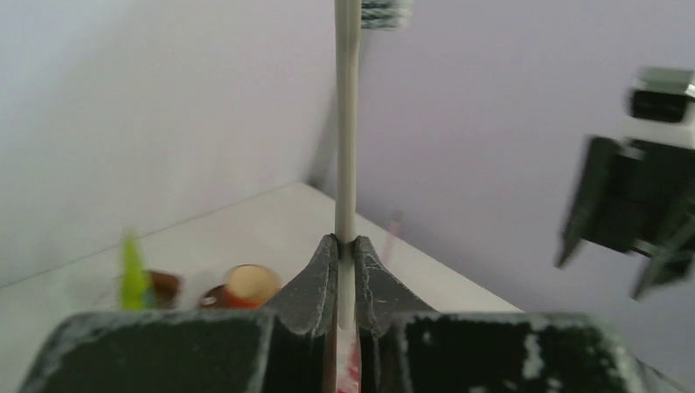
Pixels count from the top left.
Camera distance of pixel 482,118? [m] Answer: I'd estimate 0.740 m.
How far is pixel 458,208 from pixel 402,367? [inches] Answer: Just about 31.9 in.
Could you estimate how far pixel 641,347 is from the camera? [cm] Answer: 70.0 cm, roughly.
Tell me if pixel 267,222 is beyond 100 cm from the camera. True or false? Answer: False.
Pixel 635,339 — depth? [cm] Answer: Its depth is about 70.2 cm.
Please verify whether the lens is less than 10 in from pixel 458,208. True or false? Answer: False.
